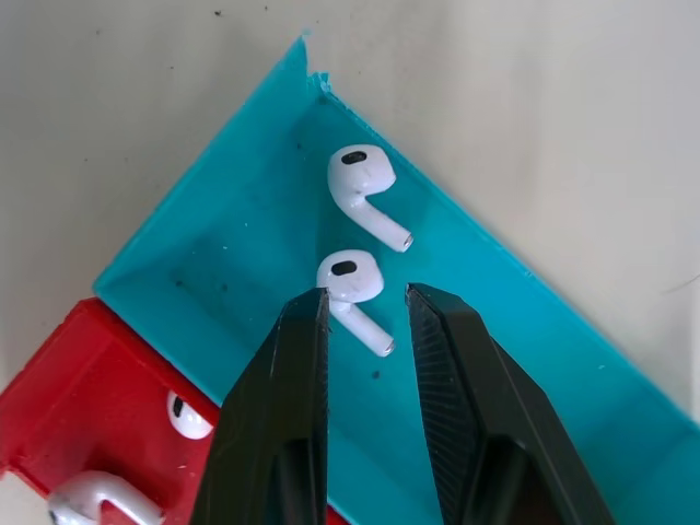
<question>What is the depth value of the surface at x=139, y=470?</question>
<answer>13.2cm</answer>
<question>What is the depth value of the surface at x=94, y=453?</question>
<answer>13.1cm</answer>
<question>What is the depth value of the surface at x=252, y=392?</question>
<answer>6.6cm</answer>
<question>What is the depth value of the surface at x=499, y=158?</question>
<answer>13.3cm</answer>
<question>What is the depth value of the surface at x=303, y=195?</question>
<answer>12.7cm</answer>
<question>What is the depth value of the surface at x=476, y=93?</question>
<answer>13.3cm</answer>
